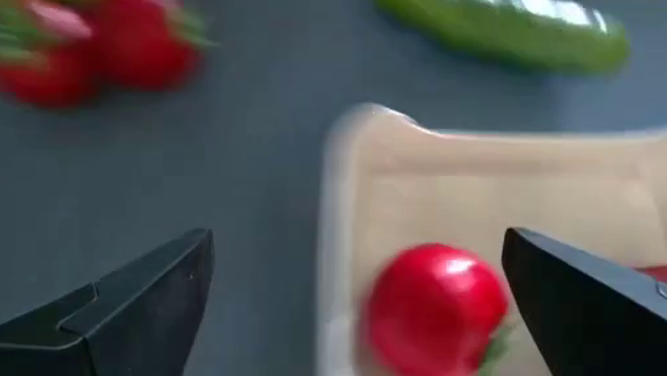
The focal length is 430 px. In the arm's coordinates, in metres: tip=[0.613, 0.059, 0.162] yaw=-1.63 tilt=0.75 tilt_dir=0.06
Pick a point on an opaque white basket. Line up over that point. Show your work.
Opaque white basket: at (489, 182)
Going straight down, the gripper lands at: (373, 309)
Offset right in the picture ≈ 0.077 m
Offset up in the picture ≈ 0.081 m
Picture right, in the arm's axes = (cos(yaw), sin(yaw)) = (cos(-1.63), sin(-1.63)) = (-0.059, -0.998)
Picture up, in the arm's axes = (-sin(yaw), cos(yaw)) = (0.998, -0.059)
Move = offset right · picture right + offset up · picture up = 0.077 · (-0.059, -0.998) + 0.081 · (0.998, -0.059) = (0.076, -0.082) m
New position = tip + move = (0.613, 0.059) + (0.076, -0.082) = (0.689, -0.023) m
Distance to move = √(0.076² + (-0.082)²) = 0.112 m
Lined up before moving (within 0.02 m)? 0.112 ≥ 0.02, so no
